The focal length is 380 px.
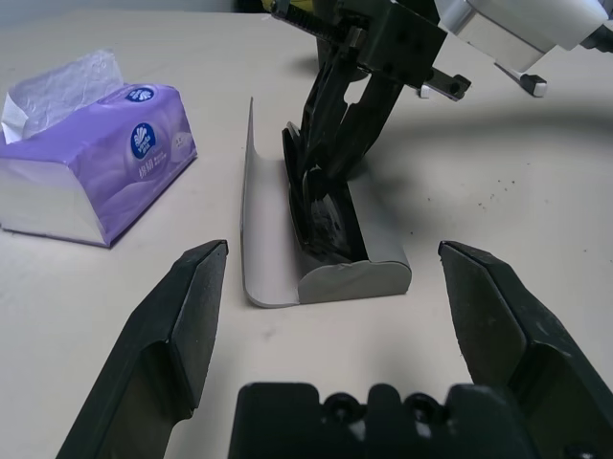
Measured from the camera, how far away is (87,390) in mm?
167

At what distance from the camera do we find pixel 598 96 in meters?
0.36

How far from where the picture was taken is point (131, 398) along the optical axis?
69mm

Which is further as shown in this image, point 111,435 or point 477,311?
point 477,311

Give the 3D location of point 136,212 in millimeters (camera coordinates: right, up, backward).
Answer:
(-116, 11, -255)

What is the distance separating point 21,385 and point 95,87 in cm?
20.1

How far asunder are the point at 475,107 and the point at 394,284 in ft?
0.84

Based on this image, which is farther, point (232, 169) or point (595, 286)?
point (232, 169)

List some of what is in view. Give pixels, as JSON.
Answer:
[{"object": "open grey glasses case", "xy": [326, 273]}]

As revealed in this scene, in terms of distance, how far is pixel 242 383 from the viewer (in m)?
0.17

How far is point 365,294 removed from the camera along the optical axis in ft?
0.63

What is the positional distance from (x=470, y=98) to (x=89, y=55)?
13.42 inches

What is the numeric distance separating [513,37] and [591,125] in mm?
184

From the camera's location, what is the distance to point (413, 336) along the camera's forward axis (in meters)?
0.18

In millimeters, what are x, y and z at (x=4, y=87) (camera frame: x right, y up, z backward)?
(-422, 197, -520)

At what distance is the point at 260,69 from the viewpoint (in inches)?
19.83

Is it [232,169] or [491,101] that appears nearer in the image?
[232,169]

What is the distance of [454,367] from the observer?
0.533 feet
